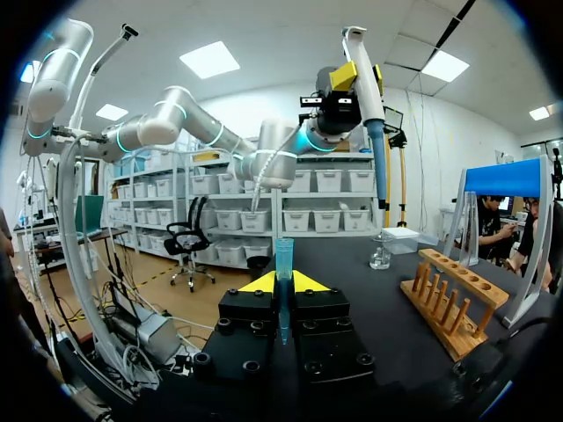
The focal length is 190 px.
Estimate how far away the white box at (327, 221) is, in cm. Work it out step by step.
Real size ≈ 24.8 cm
Endpoints: (315, 221), (339, 221)
Size in the image = 339 - 315 = 24 px
Distance from the camera = focal length * real size / size in the image = 190 * 24.8 / 24 = 196.3 cm
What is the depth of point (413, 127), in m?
2.104
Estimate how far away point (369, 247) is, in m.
0.630
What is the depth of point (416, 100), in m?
2.060
